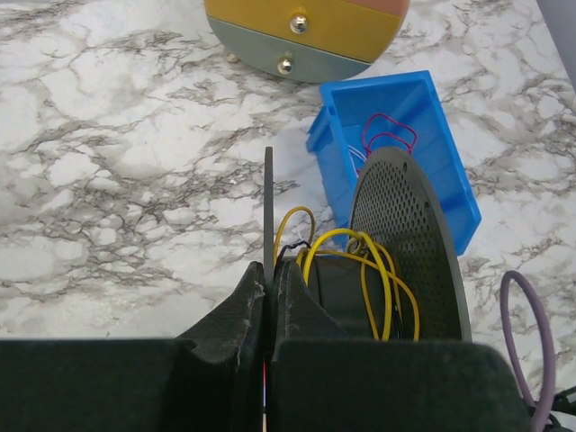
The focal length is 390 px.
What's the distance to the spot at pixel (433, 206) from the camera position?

15.2 centimeters

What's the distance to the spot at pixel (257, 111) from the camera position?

56.3 centimeters

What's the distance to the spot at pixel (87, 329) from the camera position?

45.3 centimeters

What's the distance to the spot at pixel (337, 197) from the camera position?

51.1 centimeters

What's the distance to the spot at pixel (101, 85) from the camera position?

52.8 centimeters

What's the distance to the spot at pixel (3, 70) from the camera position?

50.7 centimeters

